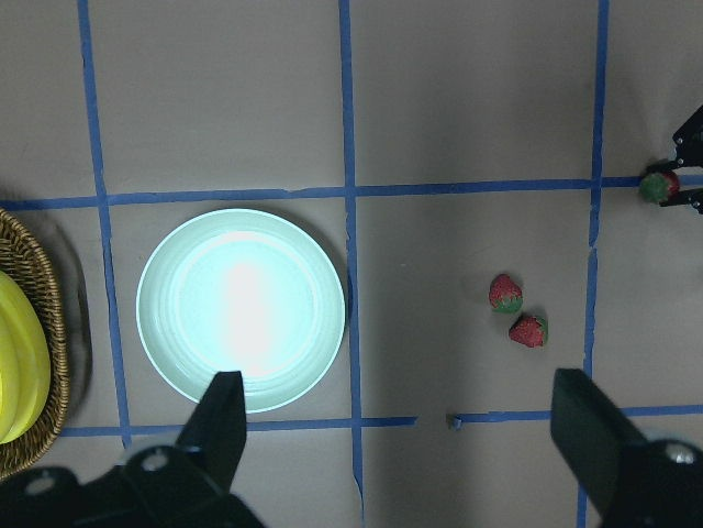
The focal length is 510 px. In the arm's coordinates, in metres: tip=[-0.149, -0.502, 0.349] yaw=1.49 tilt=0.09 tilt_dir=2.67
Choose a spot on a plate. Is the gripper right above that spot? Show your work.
Plate: pixel (240, 292)
Where the gripper would land: (368, 259)
Offset right in the picture ≈ -0.125 m
Offset up in the picture ≈ -0.029 m
Picture right, in the arm's axes = (cos(yaw), sin(yaw)) = (cos(1.49), sin(1.49)) = (0.081, 0.997)
Picture up, in the arm's axes = (-sin(yaw), cos(yaw)) = (-0.997, 0.081)
Move = offset right * picture right + offset up * picture up = -0.125 * (0.081, 0.997) + (-0.029) * (-0.997, 0.081) = (0.019, -0.127) m
Target = tip + move = (-0.149, -0.502) + (0.019, -0.127) = (-0.130, -0.629) m
Distance to move = sqrt(0.019^2 + (-0.127)^2) = 0.128 m
Lined up (within 0.02 m)? 0.128 >= 0.02, so no
